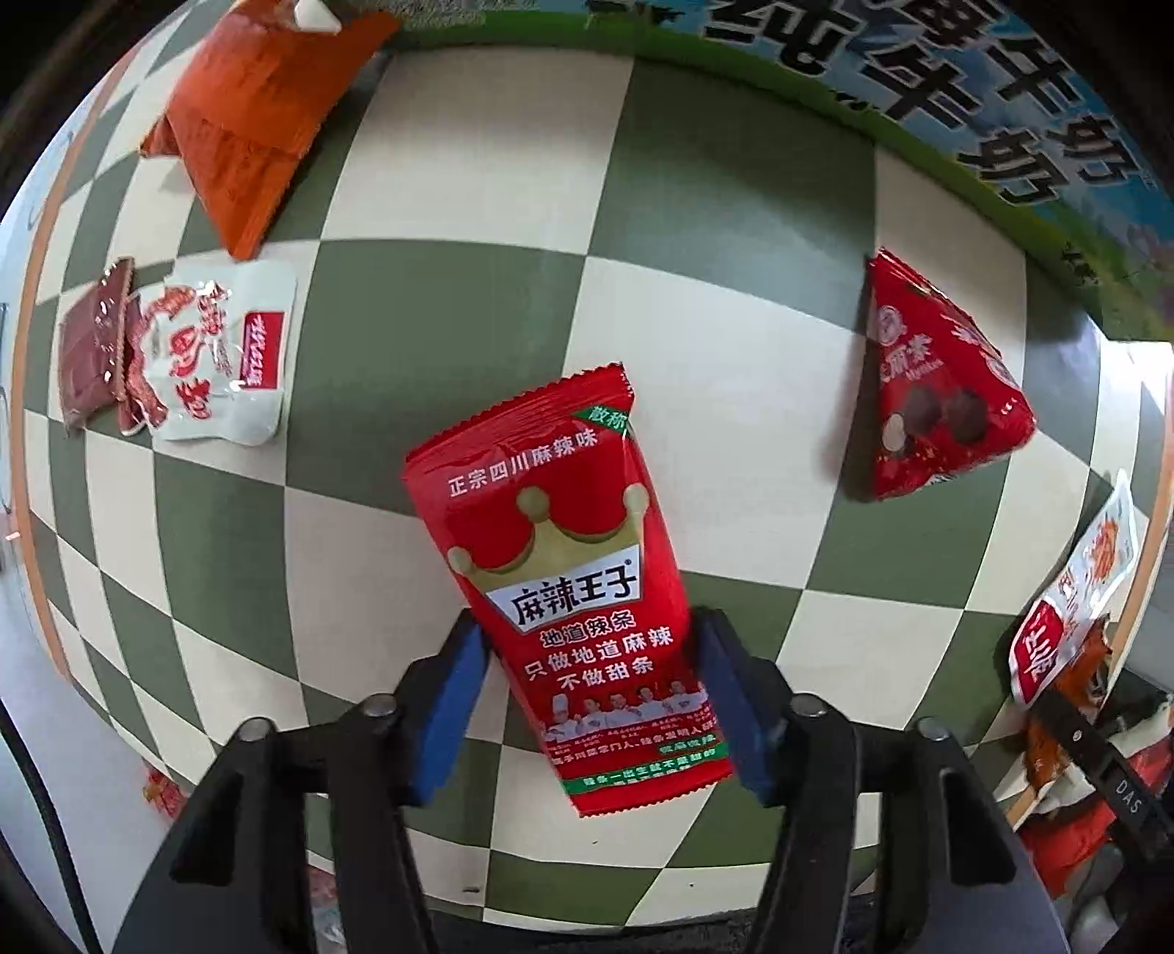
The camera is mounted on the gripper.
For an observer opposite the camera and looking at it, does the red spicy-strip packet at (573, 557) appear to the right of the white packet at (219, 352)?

No.

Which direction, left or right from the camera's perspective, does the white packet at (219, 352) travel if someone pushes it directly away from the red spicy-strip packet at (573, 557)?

Left.

